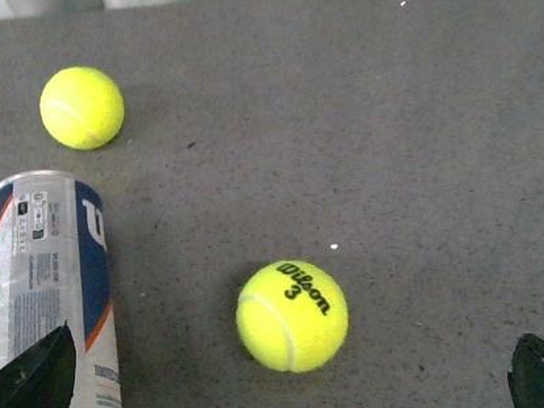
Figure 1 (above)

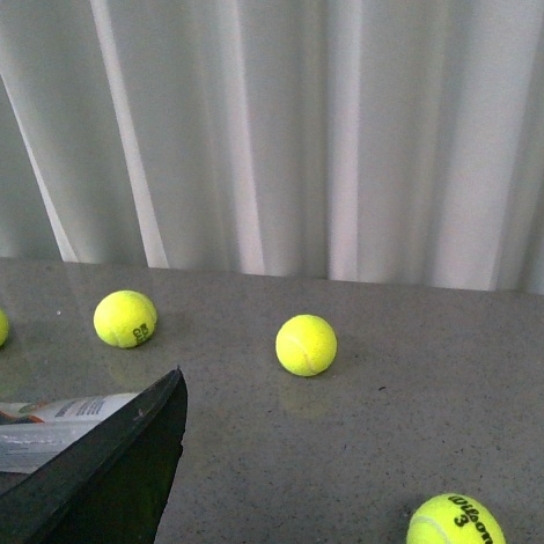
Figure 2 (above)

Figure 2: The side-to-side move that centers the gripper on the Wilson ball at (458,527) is 7.5 centimeters to the right.
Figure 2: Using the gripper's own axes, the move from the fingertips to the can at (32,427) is 25.2 centimeters to the left, 21.6 centimeters down and 18.5 centimeters forward.
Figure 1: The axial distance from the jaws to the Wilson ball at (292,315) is 15.5 centimeters.
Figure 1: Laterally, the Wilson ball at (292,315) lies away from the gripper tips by 2.1 centimeters to the right.
